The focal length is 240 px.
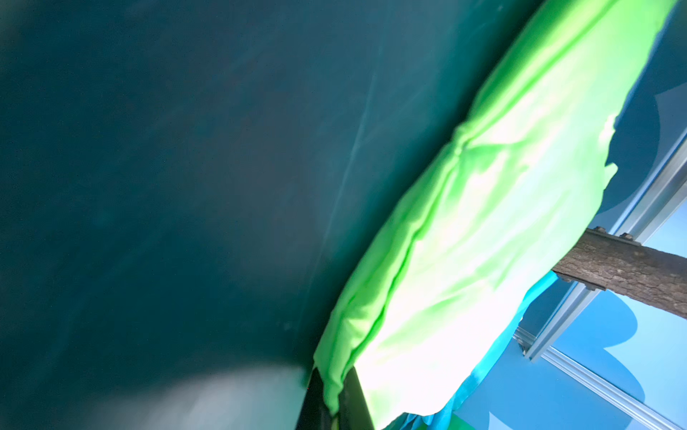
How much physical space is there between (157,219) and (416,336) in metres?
0.11

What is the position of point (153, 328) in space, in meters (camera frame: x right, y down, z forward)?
(-0.043, 0.023, 0.055)

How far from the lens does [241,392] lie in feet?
0.28

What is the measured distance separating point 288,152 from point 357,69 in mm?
22

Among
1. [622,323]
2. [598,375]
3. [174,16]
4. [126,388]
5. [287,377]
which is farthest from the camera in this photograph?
[598,375]

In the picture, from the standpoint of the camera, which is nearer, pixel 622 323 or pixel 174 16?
pixel 174 16

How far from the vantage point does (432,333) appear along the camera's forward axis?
4.46 inches

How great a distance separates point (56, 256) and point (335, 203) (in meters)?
0.05

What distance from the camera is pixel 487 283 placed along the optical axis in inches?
4.69

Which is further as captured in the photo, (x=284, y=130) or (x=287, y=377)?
(x=287, y=377)

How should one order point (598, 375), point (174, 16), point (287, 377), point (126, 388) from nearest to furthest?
point (174, 16)
point (126, 388)
point (287, 377)
point (598, 375)

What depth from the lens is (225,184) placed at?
0.05 m

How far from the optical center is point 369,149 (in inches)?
2.39

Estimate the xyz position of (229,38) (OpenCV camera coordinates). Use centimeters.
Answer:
(-1.9, -2.9, 4.1)

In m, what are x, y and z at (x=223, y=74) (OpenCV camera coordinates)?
(-0.021, -0.024, 0.042)

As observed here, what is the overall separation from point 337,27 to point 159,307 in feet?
0.22

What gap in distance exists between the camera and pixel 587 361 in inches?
25.61

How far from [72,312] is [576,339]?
911mm

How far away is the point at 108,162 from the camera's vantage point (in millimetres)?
38

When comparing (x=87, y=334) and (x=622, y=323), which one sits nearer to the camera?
(x=87, y=334)

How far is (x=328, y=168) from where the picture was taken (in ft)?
0.19

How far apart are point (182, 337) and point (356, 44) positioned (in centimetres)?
7.7

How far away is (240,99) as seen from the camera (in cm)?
4.4
